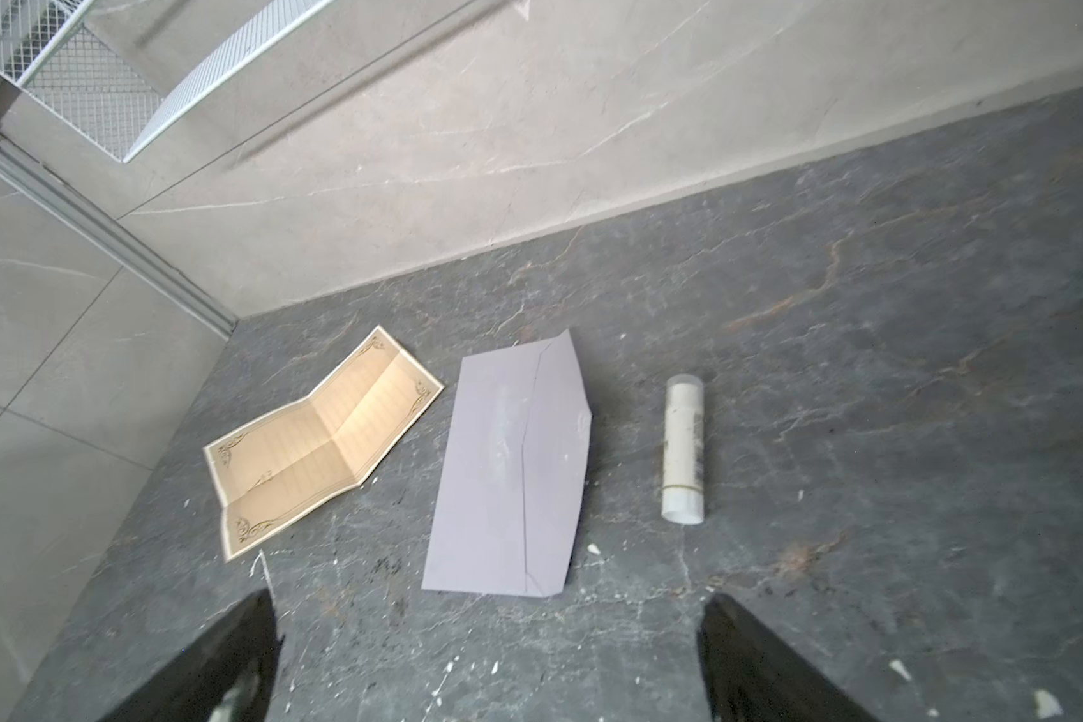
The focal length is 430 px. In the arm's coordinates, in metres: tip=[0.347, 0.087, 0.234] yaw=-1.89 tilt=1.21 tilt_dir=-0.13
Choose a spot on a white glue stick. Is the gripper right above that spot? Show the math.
White glue stick: pixel (685, 388)
Going straight down, the gripper lands at: (657, 693)
Offset right in the picture: about 0.065 m
Offset up in the picture: about 0.166 m
Picture right, in the arm's axes = (cos(yaw), sin(yaw)) = (cos(-1.89), sin(-1.89)) = (-0.314, -0.949)
Picture up, in the arm's axes = (-sin(yaw), cos(yaw)) = (0.949, -0.314)
Move = offset right * picture right + offset up * picture up = 0.065 * (-0.314, -0.949) + 0.166 * (0.949, -0.314) = (0.137, -0.114) m
Target = tip + move = (0.347, 0.087) + (0.137, -0.114) = (0.484, -0.027) m
Distance to move = sqrt(0.137^2 + (-0.114)^2) = 0.178 m
Lined up (within 0.02 m)? 0.178 >= 0.02, so no
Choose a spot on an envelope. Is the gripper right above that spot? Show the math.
Envelope: pixel (507, 513)
Going straight down, the gripper lands at: (657, 693)
Offset right in the picture: about -0.092 m
Offset up in the picture: about 0.117 m
Picture right, in the arm's axes = (cos(yaw), sin(yaw)) = (cos(-1.89), sin(-1.89)) = (-0.314, -0.949)
Picture up, in the arm's axes = (-sin(yaw), cos(yaw)) = (0.949, -0.314)
Move = offset right * picture right + offset up * picture up = -0.092 * (-0.314, -0.949) + 0.117 * (0.949, -0.314) = (0.140, 0.051) m
Target = tip + move = (0.347, 0.087) + (0.140, 0.051) = (0.487, 0.138) m
Distance to move = sqrt(0.140^2 + 0.051^2) = 0.149 m
Lined up (within 0.02 m)? 0.149 >= 0.02, so no
